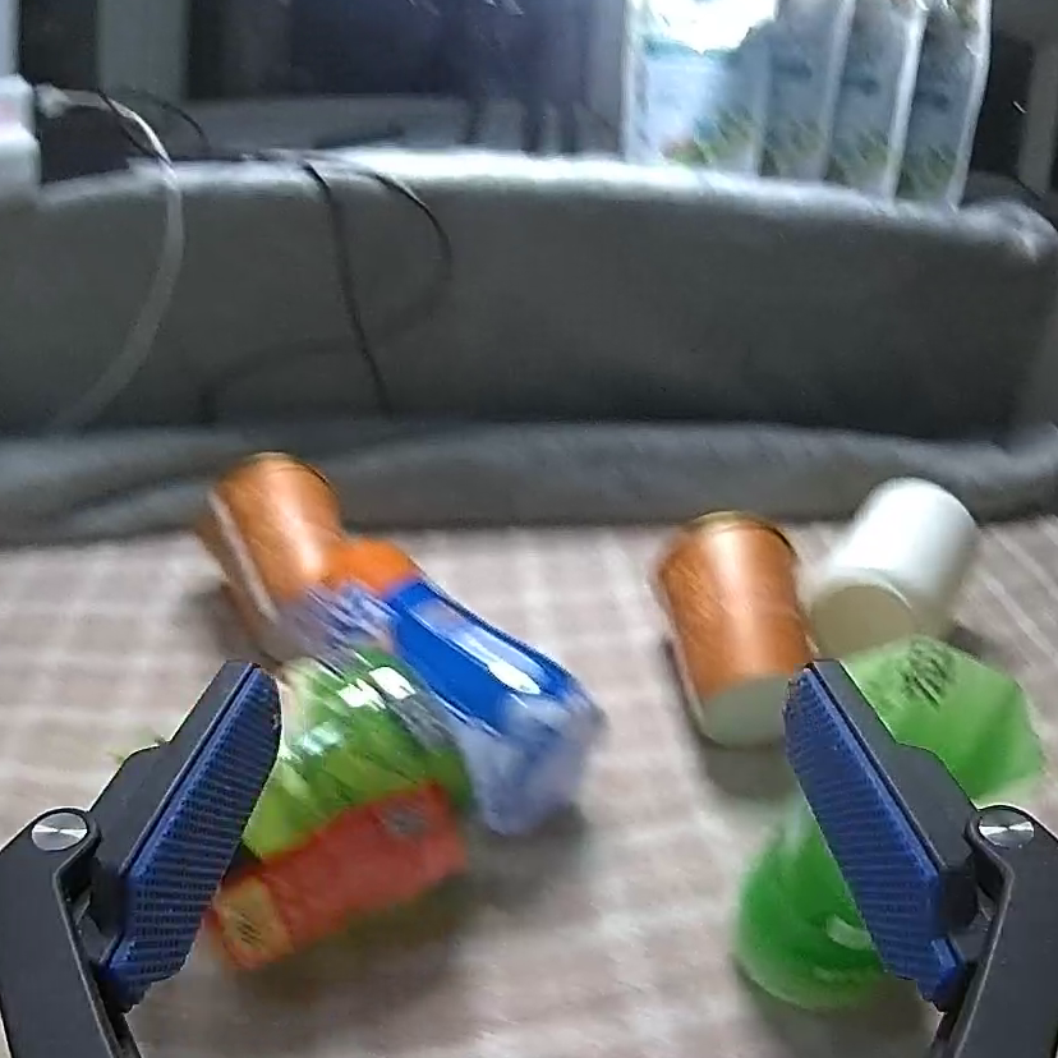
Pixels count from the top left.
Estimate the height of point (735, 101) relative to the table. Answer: approximately 9.8 in
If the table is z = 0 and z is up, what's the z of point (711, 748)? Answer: approximately 0.0 in
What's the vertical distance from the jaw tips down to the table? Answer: approximately 6.1 in
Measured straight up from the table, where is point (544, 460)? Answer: approximately 1.5 in
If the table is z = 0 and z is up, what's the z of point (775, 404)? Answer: approximately 2.3 in
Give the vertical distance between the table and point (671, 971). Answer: approximately 0.0 in
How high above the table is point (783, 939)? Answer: approximately 1.5 in
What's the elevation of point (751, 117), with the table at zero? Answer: approximately 9.4 in
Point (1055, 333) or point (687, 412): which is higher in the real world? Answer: point (1055, 333)
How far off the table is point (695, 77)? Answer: approximately 10.3 in
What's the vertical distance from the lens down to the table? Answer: approximately 9.6 in
